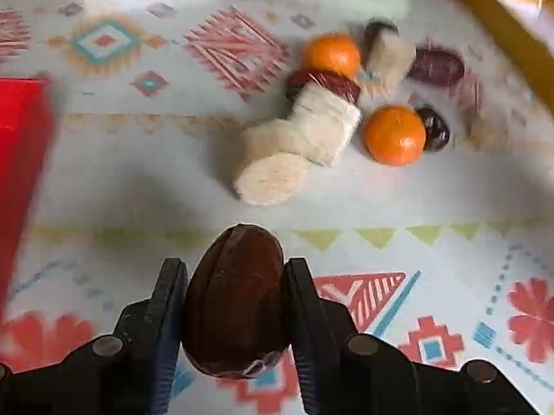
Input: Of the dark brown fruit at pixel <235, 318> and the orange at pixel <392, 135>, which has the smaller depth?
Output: The dark brown fruit.
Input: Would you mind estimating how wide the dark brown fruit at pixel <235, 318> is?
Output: Roughly 1.0 in.
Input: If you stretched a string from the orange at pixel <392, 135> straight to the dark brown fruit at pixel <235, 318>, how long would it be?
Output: Roughly 5.6 in.
